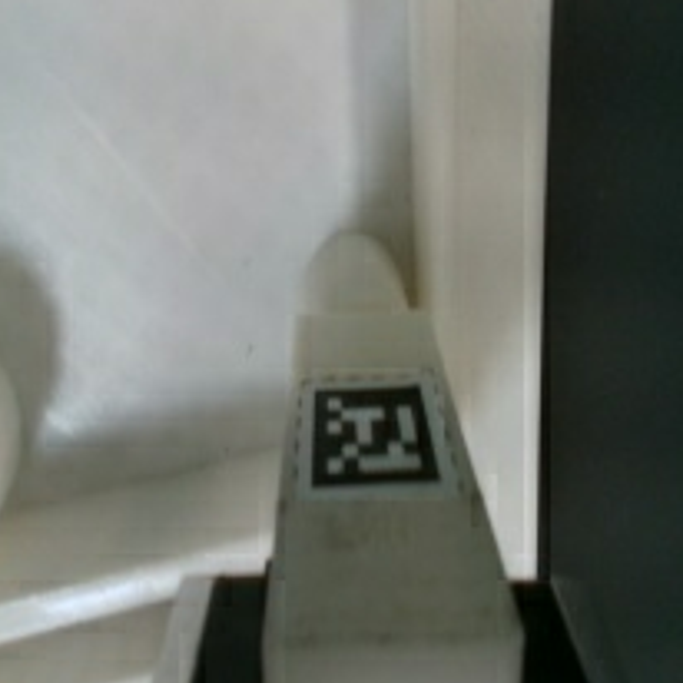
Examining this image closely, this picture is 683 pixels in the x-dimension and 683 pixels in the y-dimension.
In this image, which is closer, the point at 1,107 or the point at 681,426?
the point at 1,107

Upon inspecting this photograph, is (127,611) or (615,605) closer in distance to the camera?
(127,611)

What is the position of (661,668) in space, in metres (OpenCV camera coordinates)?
(0.119, 0.068, 0.195)

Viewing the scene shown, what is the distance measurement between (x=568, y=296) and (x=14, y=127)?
15.7 cm

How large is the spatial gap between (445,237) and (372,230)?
0.030 metres

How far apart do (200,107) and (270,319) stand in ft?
0.124

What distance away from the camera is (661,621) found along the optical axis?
0.190m

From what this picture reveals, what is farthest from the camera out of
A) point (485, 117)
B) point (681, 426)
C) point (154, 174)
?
point (681, 426)

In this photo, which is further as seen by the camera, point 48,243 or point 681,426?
point 681,426

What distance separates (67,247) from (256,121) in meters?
0.056

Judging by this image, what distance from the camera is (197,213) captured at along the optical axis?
144 mm

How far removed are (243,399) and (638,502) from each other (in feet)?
0.436

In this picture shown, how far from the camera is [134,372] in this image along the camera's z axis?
6.03 inches

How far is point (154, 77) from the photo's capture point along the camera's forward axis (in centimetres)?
13.6

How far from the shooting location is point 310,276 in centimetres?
14.8

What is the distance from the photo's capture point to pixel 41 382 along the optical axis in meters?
0.152

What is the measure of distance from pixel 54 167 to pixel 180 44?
3.9cm

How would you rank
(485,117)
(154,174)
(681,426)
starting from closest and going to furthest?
(485,117), (154,174), (681,426)

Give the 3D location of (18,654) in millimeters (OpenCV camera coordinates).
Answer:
(-95, 52, 154)

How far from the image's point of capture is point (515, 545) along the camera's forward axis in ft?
0.467

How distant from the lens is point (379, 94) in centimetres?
14.1

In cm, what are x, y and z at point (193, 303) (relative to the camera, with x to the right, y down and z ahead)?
(-4.2, -0.6, 15.0)

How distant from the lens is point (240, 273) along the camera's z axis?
0.149m
